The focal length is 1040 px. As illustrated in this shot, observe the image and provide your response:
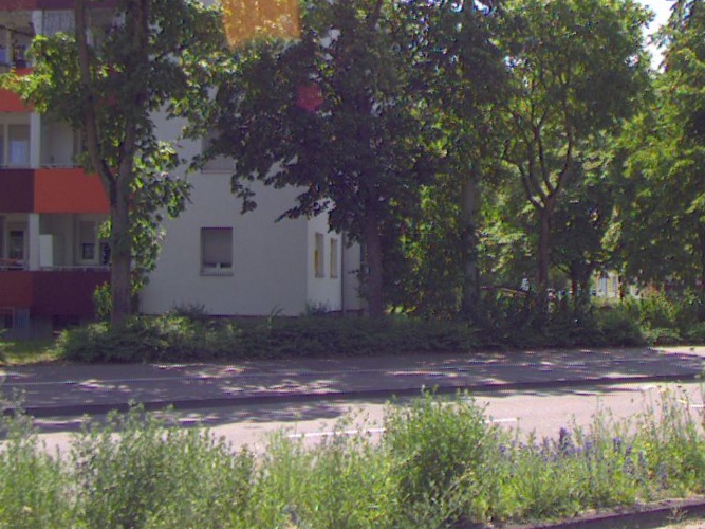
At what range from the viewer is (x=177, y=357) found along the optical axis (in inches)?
716

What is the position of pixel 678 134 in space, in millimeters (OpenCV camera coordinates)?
(8980, -3429, 29096)

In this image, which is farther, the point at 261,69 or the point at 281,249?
the point at 281,249

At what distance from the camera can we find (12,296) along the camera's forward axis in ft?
91.9

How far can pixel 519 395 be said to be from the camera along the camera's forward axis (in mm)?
14139

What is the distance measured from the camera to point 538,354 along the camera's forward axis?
19.8 meters

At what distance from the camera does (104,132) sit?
19.0 metres

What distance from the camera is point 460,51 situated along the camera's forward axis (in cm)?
2027

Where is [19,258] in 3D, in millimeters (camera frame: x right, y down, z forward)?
(-9441, -166, 29187)

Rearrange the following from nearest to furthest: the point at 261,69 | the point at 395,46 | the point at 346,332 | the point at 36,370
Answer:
the point at 36,370, the point at 261,69, the point at 346,332, the point at 395,46

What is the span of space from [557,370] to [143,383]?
6678 millimetres

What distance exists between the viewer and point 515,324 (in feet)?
74.7

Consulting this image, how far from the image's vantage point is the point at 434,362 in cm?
1791

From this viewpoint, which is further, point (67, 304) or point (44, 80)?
point (67, 304)

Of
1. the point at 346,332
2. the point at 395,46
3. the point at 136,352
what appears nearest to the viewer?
the point at 136,352

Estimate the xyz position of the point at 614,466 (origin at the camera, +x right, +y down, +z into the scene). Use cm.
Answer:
(158, 117, 635)

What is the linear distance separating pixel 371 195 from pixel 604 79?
531 centimetres

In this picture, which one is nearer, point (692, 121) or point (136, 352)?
point (136, 352)

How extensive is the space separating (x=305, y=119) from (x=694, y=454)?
46.9 feet

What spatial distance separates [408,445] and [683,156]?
23.6m

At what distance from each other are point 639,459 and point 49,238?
77.1 ft

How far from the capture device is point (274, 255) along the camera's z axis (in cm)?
2769

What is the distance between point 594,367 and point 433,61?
664cm
